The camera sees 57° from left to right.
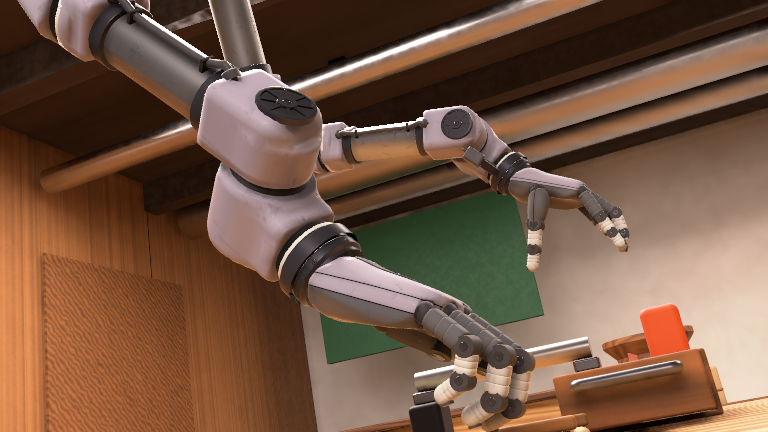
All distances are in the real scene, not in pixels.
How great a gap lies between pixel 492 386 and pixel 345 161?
64.6cm

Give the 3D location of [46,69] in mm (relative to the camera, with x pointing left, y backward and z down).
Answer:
(1856, -3913, -806)

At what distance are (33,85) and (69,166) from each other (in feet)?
2.972

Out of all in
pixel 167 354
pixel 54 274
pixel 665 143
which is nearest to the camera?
pixel 54 274

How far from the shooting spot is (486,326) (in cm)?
46.6

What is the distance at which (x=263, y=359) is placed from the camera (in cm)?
715.4

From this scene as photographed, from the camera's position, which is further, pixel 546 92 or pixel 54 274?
pixel 546 92

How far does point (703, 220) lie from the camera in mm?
6904

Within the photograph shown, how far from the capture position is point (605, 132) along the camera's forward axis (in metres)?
6.147

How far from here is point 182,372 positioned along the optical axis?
5.815 metres

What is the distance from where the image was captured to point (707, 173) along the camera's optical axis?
22.941ft

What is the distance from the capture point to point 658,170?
7.168m

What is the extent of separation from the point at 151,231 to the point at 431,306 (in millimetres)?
5907

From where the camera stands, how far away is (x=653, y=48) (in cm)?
482.7

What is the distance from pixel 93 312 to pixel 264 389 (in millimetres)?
2383

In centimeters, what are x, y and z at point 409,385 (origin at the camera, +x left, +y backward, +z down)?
(-27.1, -757.2, 180.4)

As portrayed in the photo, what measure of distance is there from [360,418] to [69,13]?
24.645ft

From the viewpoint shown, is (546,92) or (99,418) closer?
(99,418)

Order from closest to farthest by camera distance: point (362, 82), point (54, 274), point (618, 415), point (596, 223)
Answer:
point (618, 415)
point (596, 223)
point (362, 82)
point (54, 274)

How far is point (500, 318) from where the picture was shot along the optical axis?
570.4 centimetres

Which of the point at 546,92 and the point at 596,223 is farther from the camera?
the point at 546,92

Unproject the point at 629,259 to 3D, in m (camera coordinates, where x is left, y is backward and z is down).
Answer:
(-2.438, -7.067, 0.432)

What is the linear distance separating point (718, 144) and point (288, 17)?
480.5 cm
